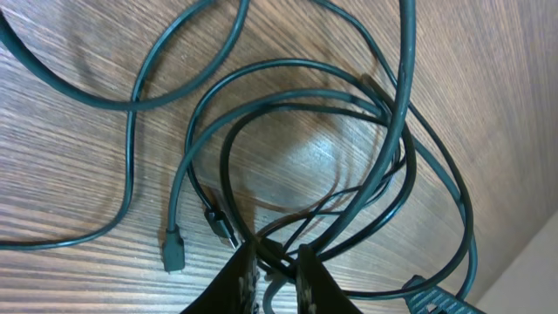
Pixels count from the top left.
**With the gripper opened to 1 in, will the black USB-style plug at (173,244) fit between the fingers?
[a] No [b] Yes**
b

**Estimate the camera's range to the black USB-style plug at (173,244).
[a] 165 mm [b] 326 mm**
a

